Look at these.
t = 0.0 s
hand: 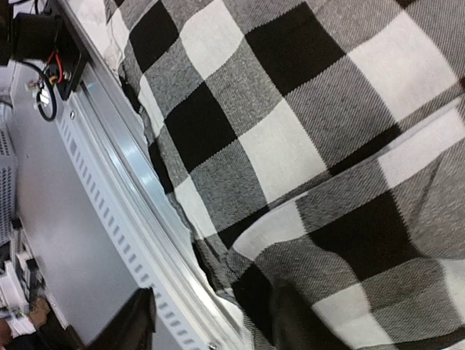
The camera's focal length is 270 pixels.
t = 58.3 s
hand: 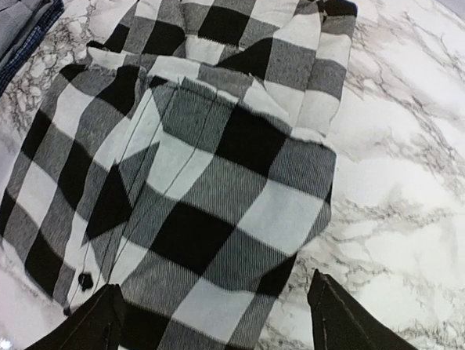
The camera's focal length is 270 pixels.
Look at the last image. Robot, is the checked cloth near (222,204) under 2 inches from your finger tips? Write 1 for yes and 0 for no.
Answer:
0
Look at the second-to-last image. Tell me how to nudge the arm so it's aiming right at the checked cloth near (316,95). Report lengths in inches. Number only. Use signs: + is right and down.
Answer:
2.0, -2.5
